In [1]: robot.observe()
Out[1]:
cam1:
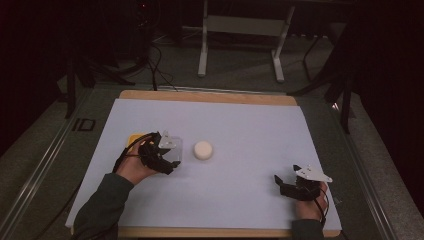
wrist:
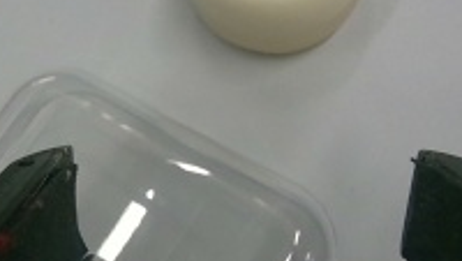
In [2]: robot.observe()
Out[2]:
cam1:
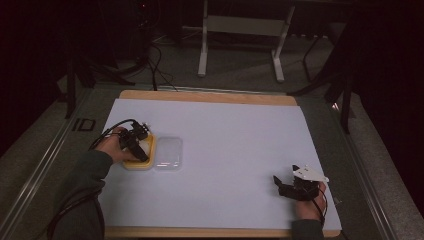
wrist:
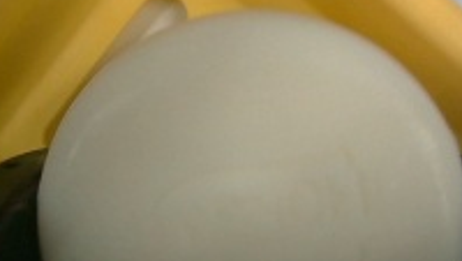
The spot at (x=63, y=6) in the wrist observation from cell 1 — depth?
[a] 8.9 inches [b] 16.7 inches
a
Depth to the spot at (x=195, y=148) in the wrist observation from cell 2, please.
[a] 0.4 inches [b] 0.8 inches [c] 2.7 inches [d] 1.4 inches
c
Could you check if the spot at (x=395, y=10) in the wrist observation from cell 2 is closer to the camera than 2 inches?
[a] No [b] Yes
a
